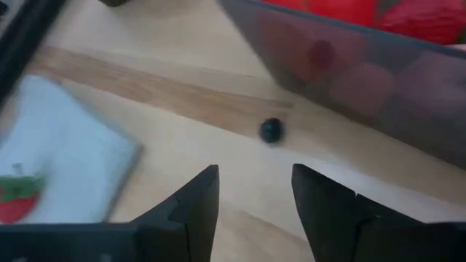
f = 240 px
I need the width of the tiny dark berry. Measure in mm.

16

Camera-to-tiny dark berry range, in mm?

151

